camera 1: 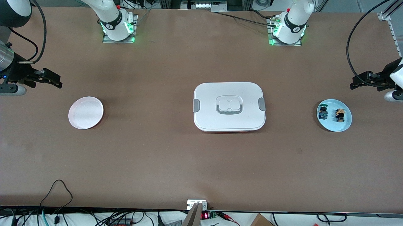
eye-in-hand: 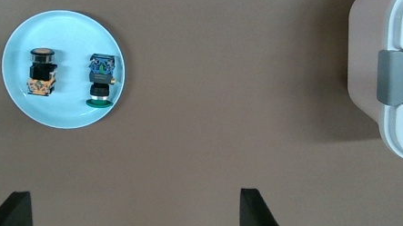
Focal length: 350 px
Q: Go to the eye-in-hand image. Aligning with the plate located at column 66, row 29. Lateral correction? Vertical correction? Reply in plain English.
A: You'd go 0.131m to the left and 0.082m up.
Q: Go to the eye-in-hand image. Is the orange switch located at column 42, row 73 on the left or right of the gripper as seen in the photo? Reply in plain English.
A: Easy: left.
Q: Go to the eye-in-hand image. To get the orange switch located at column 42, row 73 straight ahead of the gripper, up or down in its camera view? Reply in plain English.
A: Up.
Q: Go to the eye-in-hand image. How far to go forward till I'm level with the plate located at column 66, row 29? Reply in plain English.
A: Approximately 0.377m.
